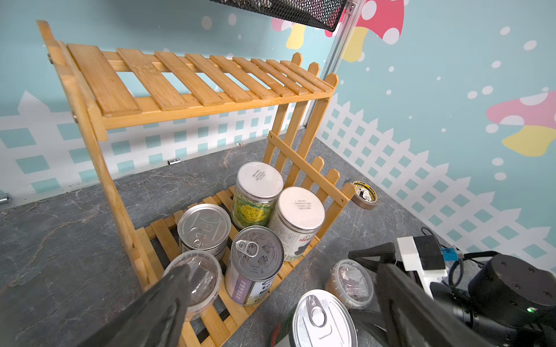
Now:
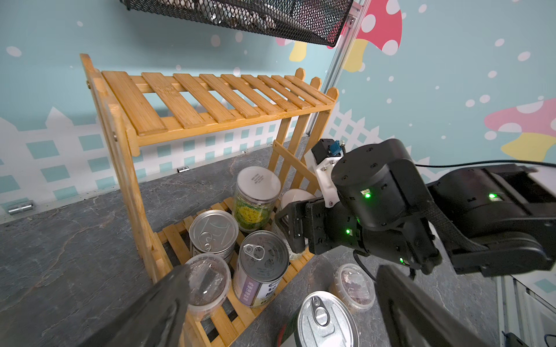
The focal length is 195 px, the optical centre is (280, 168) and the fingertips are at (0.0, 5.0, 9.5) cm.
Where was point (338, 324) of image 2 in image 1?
[335, 325]
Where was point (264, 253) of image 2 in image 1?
[257, 250]
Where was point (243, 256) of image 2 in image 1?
[235, 253]
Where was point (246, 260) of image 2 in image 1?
[238, 257]
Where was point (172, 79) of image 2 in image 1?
[153, 58]
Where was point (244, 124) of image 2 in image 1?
[234, 108]
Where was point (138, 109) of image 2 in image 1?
[107, 86]
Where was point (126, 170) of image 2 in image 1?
[92, 157]
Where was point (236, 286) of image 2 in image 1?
[228, 284]
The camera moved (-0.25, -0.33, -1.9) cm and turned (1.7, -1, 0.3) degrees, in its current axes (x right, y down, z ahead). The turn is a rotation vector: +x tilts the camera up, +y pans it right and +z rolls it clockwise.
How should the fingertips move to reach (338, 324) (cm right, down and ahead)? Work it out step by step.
Same point in image 1: (335, 325)
Lens distortion: small
Corrected for the turn = (335, 325) rotated by (-1.7, 1, -0.3) degrees = (341, 335)
Parallax in y = 335 − 324 = 11 px
Pixels from centre = 335 − 168 = 167 px
Depth = (focal length × move down − pixels from centre × move ahead) ÷ parallax = (195 × (-0.33) − 167 × (-1.9)) ÷ 11 = (-64.35 − (-317.3)) ÷ 11 = 252.95 ÷ 11 = 23.0 cm
Right of the camera ≈ 6.8 cm
Down from the camera ≈ 17.4 cm
Offset = (right, down, depth) − fingertips = (6.8, 17.4, 23.0) − (0.0, 5.0, 9.5) = (6.8, 12.4, 13.5) cm
Between the fingers? no
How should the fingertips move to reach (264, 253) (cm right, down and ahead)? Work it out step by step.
Same point in image 1: (257, 250)
Lens distortion: small
Corrected for the turn = (257, 250) rotated by (-1.7, 1, -0.3) degrees = (261, 257)
Parallax in y = 257 − 253 = 4 px, too small to triangulate
Depth ≈ 28.5 cm
Right of the camera ≈ -2.5 cm
Down from the camera ≈ 11.8 cm
Offset = (right, down, depth) − fingertips = (-2.5, 11.8, 28.5) − (0.0, 5.0, 9.5) = (-2.5, 6.8, 19.0) cm
Between the fingers? no
